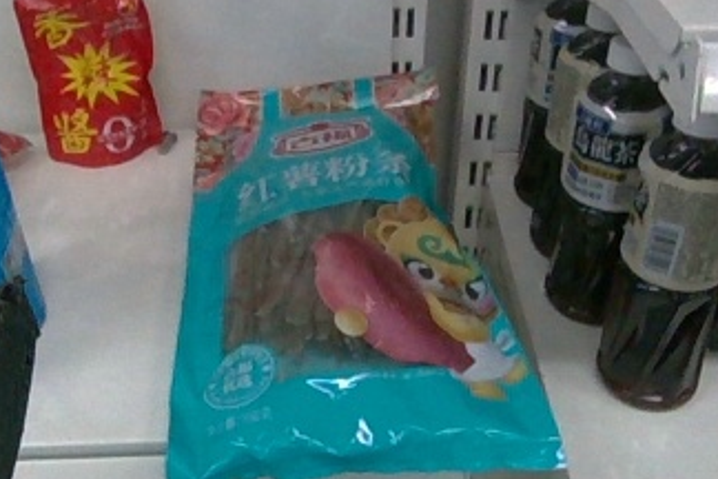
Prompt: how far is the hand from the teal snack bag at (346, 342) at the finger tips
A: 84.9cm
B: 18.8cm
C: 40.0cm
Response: C

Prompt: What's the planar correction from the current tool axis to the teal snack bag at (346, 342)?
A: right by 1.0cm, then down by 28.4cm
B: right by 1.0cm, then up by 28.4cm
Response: A

